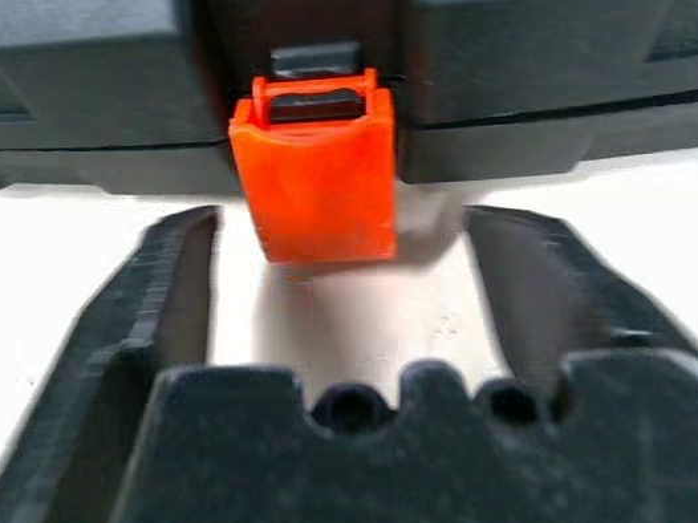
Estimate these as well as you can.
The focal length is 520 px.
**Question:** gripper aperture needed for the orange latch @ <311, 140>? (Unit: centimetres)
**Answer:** 2.7 cm

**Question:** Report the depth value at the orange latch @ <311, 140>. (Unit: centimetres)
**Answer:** 8.6 cm

